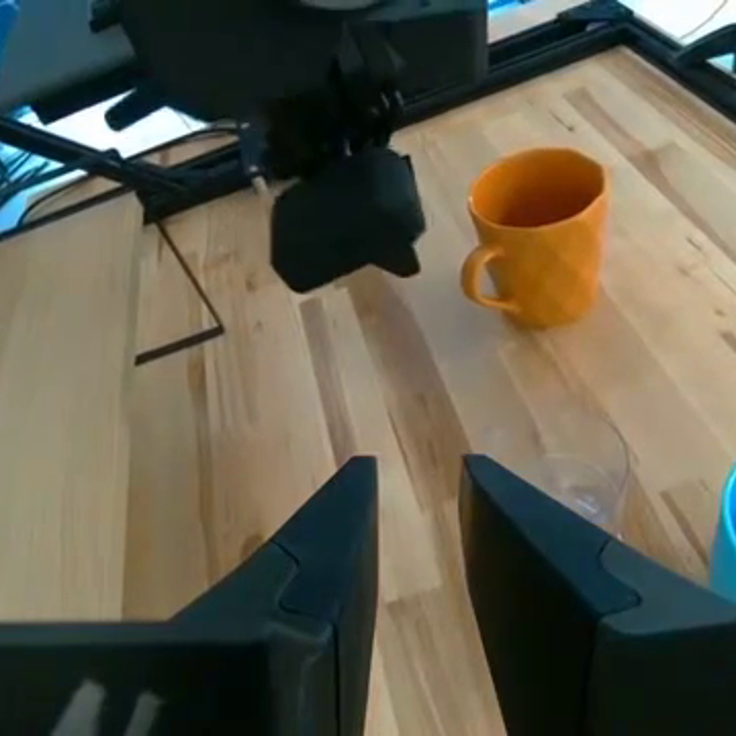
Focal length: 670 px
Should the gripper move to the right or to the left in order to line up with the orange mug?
Right
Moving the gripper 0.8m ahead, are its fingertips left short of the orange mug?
No
